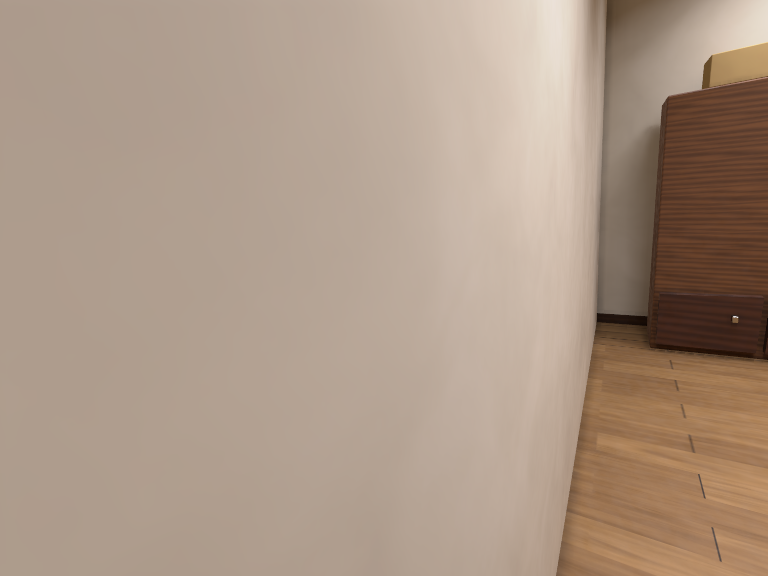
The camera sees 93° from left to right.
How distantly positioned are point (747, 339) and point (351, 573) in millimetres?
3074

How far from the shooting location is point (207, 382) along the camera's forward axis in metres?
0.14

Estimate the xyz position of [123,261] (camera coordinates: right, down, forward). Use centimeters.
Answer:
(-8.1, -0.8, 11.4)

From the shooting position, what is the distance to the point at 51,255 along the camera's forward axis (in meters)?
0.10

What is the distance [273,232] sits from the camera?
16.4 cm

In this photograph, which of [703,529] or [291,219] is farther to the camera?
[703,529]

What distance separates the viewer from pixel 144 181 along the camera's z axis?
0.12 meters

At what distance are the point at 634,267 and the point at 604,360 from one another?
3.014 feet

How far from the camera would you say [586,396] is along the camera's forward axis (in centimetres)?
214.0

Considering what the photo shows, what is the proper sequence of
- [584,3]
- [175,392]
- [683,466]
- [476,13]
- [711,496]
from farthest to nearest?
[683,466], [711,496], [584,3], [476,13], [175,392]

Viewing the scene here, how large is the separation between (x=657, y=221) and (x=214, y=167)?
3042mm

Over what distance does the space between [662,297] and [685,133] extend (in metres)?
1.02

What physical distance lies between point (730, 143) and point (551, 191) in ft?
7.16

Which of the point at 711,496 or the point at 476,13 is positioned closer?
the point at 476,13

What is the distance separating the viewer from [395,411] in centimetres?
26.3

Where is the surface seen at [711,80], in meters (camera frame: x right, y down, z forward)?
(1.933, -1.225, 2.167)

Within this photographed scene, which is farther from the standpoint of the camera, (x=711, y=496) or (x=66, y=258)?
(x=711, y=496)

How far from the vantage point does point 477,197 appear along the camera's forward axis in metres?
0.40

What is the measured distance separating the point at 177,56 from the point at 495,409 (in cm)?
49.0

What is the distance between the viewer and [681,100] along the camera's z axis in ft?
7.18

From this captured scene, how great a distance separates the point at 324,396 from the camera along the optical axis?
197mm

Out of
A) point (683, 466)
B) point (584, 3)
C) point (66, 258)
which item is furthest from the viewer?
point (683, 466)

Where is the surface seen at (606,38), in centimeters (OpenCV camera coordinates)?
(160.7, -180.2, 265.2)
